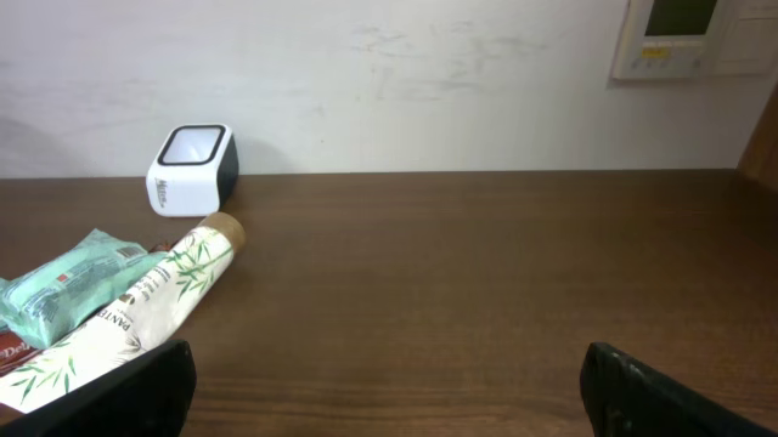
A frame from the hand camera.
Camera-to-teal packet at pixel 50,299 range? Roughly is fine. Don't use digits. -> Twenty-nine centimetres.
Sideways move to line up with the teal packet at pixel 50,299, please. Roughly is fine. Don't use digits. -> Twenty-five centimetres left.
